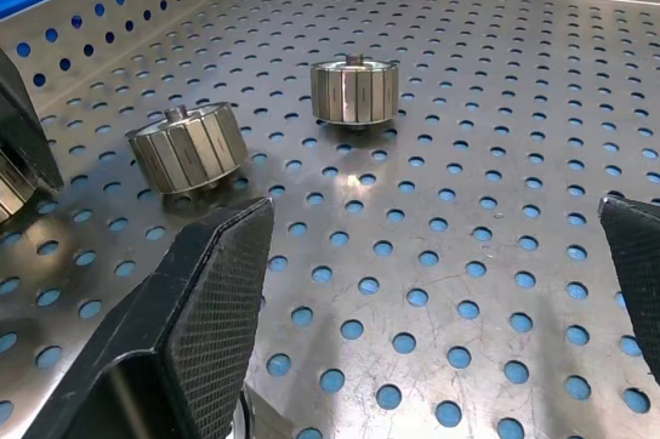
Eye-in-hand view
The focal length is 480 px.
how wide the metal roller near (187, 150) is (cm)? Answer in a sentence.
The span of the metal roller near (187, 150) from edge to edge is 3.6 centimetres.
